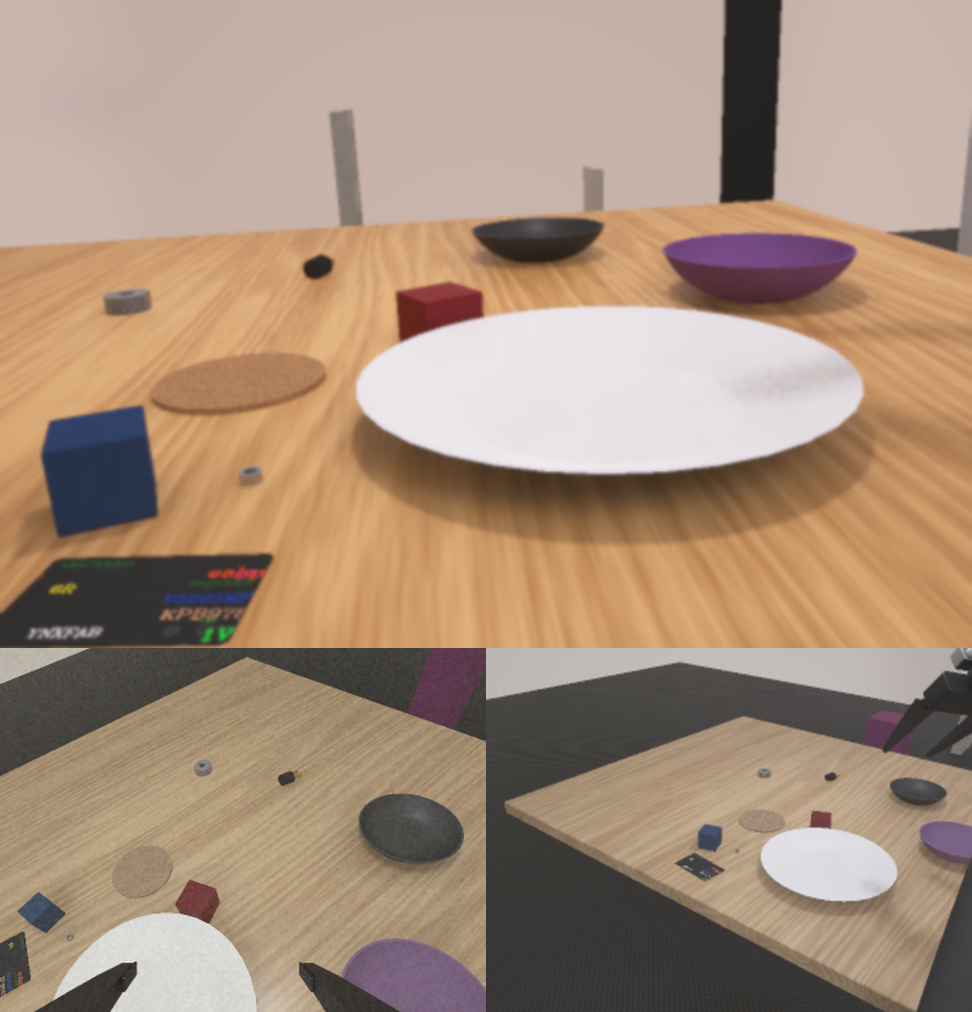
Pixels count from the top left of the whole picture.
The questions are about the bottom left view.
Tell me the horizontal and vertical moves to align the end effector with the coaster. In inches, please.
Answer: Left: 5.0 inches, up: 1.2 inches
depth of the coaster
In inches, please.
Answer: 19.0 inches
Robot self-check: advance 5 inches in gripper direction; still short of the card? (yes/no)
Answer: Yes
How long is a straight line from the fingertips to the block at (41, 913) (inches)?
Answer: 14.8 inches
